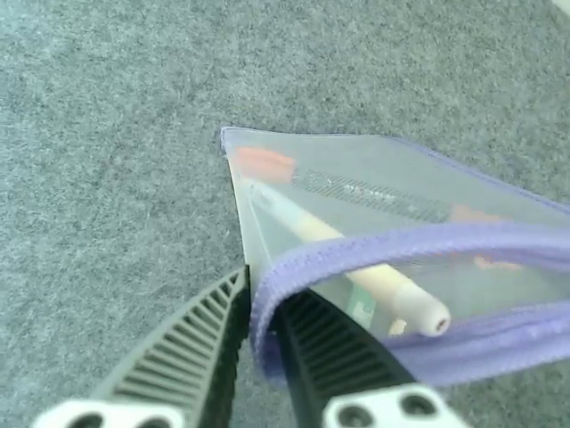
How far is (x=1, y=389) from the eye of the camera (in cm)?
23.4

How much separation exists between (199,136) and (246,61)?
0.07 meters

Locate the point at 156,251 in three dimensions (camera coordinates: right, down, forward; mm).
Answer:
(-84, 25, 267)

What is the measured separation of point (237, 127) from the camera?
0.29 metres

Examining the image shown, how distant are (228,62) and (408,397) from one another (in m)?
0.27

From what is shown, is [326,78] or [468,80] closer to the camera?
[326,78]

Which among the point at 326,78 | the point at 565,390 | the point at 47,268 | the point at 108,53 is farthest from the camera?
the point at 565,390

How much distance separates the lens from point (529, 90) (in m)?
0.37

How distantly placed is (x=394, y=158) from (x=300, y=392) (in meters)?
0.24

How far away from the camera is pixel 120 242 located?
26.2cm

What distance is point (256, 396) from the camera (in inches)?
10.95

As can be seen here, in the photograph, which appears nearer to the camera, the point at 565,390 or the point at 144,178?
the point at 144,178

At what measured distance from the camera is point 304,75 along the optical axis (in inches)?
12.19

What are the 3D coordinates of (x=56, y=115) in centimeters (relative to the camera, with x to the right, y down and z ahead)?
(-14.4, -6.2, 25.7)

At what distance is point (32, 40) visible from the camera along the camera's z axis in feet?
0.84

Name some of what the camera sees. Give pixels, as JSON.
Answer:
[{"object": "cream pen", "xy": [390, 286]}]

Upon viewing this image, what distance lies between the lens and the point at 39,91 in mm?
255

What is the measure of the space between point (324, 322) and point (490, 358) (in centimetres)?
6.5
